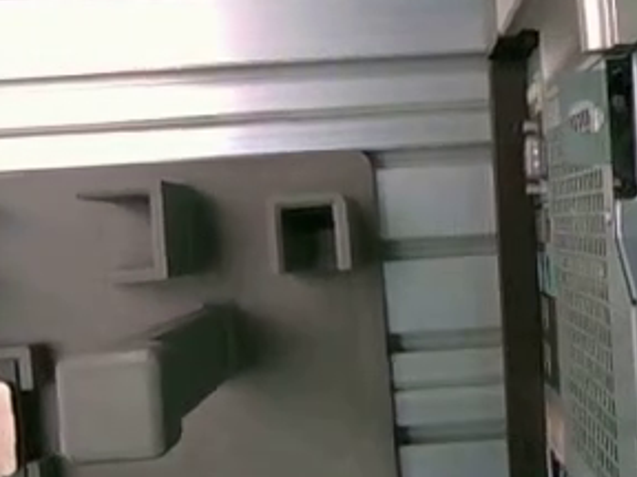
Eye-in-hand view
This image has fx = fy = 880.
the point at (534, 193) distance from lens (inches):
13.6
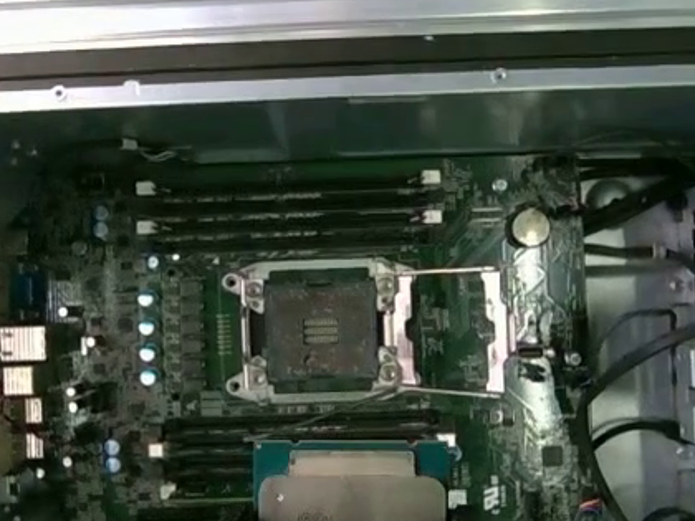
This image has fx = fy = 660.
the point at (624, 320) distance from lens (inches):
14.7
